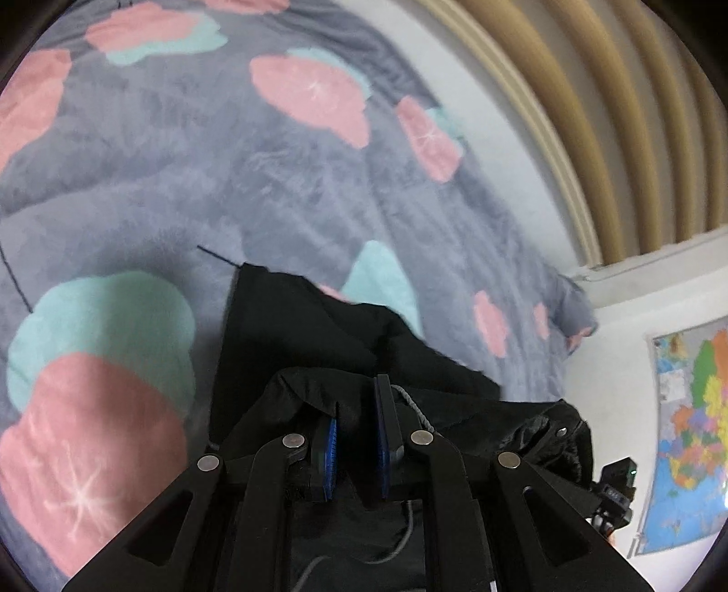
The surface at [460, 193] is at a depth of 0.62 metres.
From the viewpoint, the surface at [468, 246] is farther than the surface at [169, 232] by approximately 0.38 metres.
The estimated depth of the surface at [540, 235] from the camera is 0.87 metres.
Seen from the camera, the surface at [543, 273] lies at a depth of 0.85 metres.
The distance of the surface at [543, 273] from the surface at [460, 193] is about 0.50 metres.
A straight line from the surface at [527, 293] to the surface at [169, 232] would be 0.91 metres long.
